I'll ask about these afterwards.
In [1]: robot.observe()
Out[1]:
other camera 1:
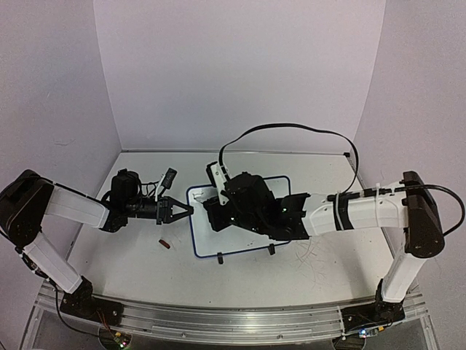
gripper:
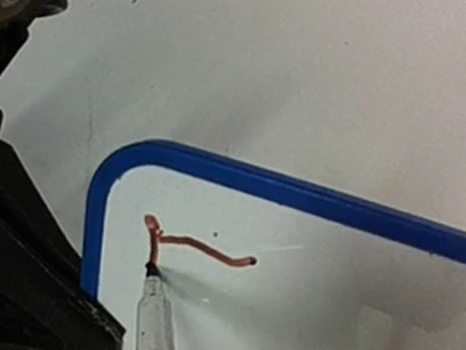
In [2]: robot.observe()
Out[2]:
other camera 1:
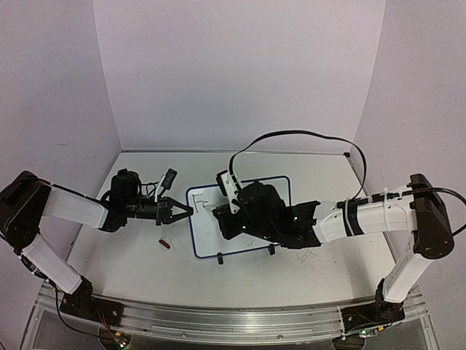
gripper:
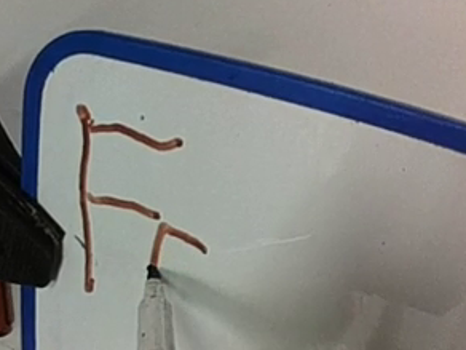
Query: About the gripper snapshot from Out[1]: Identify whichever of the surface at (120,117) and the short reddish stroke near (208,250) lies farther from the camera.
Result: the surface at (120,117)
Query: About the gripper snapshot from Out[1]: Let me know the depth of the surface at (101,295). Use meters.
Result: 0.152 m
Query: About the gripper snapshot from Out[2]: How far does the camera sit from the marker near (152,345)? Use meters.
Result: 0.114 m
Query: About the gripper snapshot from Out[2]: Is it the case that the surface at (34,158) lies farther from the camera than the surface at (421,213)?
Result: yep
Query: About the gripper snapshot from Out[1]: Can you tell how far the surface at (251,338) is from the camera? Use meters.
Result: 0.137 m
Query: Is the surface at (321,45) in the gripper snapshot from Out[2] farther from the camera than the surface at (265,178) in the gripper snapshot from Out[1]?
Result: yep
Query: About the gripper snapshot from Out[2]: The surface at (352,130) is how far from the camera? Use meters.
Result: 0.111 m
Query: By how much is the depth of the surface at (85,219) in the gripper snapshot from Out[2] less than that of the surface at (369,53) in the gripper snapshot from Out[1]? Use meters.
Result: 0.301 m
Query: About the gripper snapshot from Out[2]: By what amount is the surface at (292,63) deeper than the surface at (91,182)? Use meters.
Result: 0.268 m
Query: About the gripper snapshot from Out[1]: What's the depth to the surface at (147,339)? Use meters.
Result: 0.115 m
